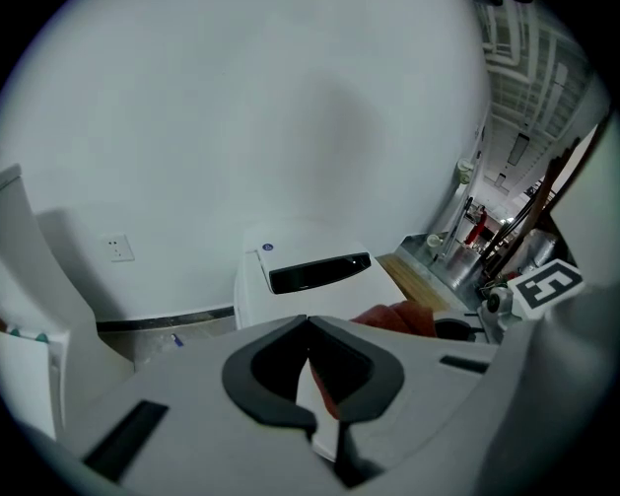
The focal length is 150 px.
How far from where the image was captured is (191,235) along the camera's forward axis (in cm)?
32.8

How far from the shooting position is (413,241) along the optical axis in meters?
1.360

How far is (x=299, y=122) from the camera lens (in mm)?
290

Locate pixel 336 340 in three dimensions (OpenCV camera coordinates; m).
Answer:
(0.014, 0.049, 0.071)

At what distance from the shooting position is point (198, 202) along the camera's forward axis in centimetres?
29.3

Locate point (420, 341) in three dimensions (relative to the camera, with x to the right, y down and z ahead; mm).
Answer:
(52, 44, 54)

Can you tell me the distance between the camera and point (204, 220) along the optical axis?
32.6 centimetres

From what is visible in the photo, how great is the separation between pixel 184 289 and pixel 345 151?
0.694 metres

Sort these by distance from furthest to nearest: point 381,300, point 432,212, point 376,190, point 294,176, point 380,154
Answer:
1. point 432,212
2. point 376,190
3. point 380,154
4. point 294,176
5. point 381,300

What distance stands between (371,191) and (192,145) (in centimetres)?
61.4

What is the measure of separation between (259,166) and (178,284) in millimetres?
449

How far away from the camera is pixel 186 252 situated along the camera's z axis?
347 millimetres

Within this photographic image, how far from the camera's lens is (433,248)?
4.023 feet

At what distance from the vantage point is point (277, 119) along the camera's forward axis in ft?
0.868

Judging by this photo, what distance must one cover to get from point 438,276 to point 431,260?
0.232m

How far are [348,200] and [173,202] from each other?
54.4 centimetres

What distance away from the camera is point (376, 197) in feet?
2.035

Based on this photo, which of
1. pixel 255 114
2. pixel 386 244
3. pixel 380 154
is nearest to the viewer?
pixel 255 114

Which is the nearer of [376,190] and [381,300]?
[381,300]

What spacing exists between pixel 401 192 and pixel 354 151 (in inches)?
18.35

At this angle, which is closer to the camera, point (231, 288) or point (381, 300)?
point (381, 300)

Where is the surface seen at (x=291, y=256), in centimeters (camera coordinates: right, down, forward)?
(-3.7, 1.8, 29.3)

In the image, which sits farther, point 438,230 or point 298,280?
point 438,230
